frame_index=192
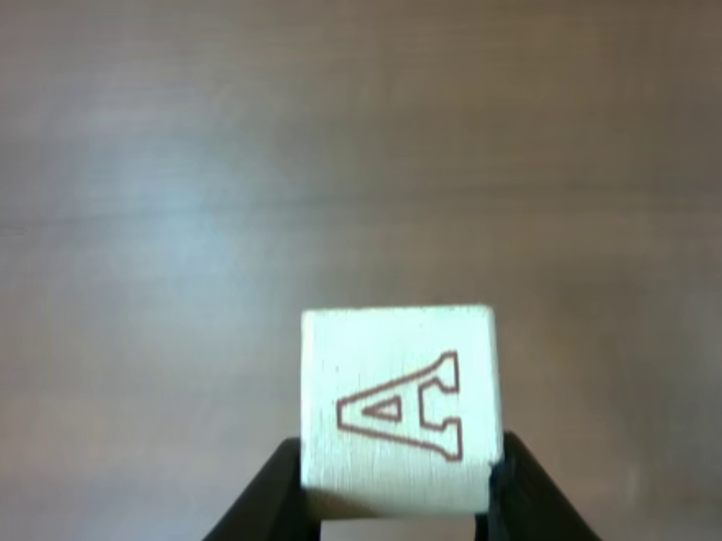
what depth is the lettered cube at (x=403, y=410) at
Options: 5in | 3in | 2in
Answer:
3in
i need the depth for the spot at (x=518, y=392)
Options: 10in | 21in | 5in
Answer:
10in
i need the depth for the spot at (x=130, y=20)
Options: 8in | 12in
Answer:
12in
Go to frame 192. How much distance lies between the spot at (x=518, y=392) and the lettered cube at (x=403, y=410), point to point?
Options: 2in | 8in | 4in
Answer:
8in
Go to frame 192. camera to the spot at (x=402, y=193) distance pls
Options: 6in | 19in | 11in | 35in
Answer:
11in
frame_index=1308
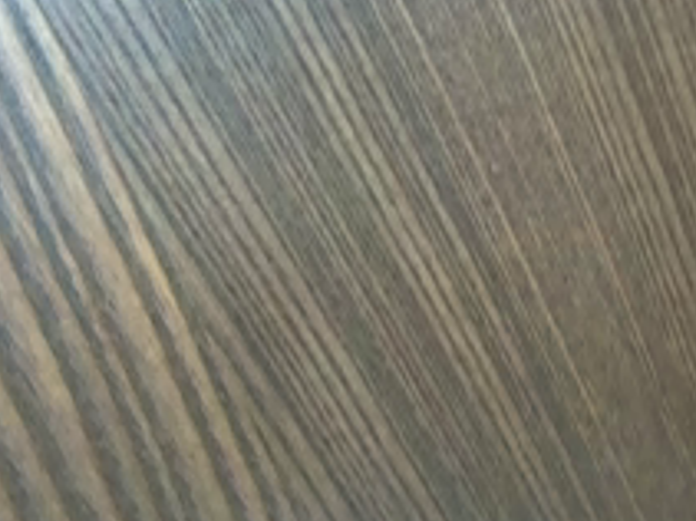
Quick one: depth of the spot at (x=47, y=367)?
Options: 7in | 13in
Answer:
7in
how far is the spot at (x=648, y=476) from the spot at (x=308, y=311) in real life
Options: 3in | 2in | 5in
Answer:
3in
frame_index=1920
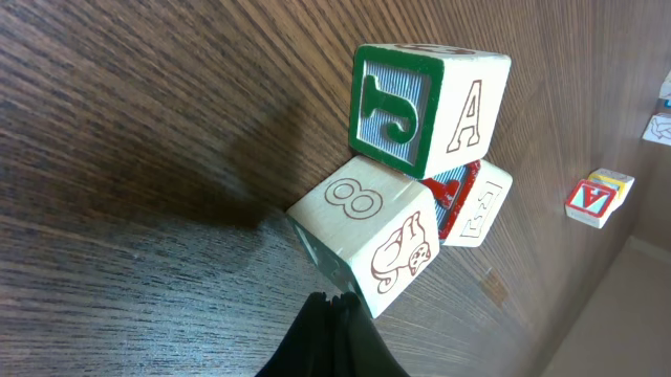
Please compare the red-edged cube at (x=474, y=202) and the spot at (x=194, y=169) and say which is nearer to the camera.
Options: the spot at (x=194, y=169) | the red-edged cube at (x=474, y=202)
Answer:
the spot at (x=194, y=169)
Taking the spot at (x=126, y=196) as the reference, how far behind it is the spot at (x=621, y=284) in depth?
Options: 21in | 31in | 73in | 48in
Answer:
31in
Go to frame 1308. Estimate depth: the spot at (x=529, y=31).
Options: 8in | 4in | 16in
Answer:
8in
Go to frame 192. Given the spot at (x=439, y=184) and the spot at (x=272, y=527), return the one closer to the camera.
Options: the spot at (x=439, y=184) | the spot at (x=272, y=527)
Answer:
the spot at (x=272, y=527)
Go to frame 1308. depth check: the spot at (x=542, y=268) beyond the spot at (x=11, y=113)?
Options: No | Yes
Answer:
Yes
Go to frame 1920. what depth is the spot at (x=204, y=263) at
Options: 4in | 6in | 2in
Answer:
4in
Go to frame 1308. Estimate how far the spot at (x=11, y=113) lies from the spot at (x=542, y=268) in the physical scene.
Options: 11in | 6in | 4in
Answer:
4in
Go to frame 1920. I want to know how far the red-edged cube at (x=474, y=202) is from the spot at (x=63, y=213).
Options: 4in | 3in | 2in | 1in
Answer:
4in
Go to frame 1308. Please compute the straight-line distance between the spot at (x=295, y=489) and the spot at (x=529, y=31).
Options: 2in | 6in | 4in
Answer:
4in
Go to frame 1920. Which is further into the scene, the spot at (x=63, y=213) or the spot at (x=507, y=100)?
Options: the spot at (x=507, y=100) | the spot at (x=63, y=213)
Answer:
the spot at (x=507, y=100)
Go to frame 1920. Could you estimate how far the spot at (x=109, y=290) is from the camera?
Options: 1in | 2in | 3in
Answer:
3in
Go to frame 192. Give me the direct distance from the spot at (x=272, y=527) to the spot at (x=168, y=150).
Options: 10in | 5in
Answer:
10in
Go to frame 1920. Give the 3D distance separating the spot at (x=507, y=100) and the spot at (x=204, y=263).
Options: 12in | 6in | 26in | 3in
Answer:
6in
